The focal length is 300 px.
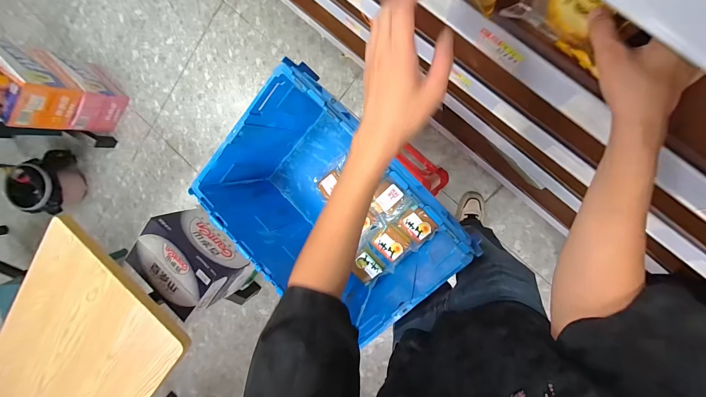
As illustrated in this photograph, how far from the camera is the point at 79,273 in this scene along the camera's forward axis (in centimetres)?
92.1

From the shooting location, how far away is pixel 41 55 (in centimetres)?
157.4

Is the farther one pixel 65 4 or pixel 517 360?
pixel 65 4

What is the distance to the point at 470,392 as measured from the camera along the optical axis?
1.111ft

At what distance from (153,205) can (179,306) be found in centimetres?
85.5

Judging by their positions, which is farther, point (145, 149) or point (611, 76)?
point (145, 149)

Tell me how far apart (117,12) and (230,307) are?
1.882 m

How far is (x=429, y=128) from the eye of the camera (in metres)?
1.314

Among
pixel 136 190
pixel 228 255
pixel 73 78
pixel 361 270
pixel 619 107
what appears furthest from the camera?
pixel 136 190

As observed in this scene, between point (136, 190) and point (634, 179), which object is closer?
point (634, 179)

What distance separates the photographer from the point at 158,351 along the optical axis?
0.893 metres

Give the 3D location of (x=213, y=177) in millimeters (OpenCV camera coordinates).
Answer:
(-368, -56, 783)

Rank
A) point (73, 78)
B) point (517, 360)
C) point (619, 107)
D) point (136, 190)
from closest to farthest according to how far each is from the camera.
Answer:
point (619, 107), point (517, 360), point (73, 78), point (136, 190)

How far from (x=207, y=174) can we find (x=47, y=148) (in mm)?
2224

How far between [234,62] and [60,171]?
1251 millimetres

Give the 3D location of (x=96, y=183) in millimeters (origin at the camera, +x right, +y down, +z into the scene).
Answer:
(-1619, -98, 1877)

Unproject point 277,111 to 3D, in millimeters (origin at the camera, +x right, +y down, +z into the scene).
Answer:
(-197, -225, 770)

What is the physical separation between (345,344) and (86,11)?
255.9cm

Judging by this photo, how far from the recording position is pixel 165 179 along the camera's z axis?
1.782m

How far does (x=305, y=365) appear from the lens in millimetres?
298

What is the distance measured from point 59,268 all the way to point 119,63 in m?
1.389

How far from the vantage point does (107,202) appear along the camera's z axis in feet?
6.093

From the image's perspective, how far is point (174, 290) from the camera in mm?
1171
